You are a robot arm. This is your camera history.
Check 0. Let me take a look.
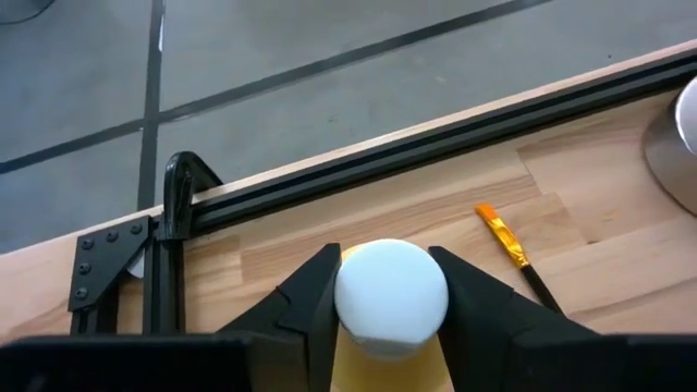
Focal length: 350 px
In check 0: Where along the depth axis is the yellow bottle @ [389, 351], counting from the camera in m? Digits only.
0.084
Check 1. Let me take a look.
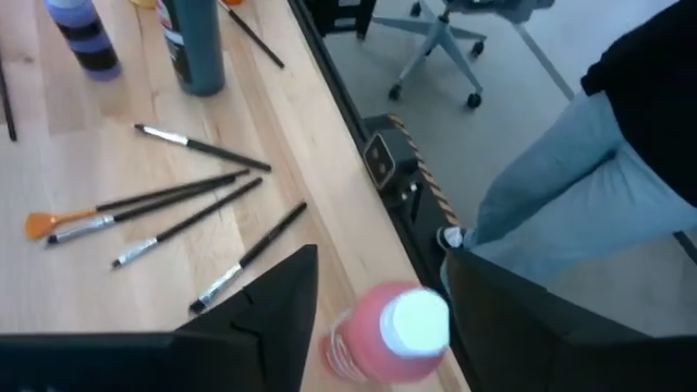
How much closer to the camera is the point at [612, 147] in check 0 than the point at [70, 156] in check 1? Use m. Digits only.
0.046
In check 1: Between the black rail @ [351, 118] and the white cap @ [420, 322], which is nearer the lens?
white cap
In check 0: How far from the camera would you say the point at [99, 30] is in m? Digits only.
2.032
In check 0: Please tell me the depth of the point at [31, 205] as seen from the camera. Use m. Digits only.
1.523
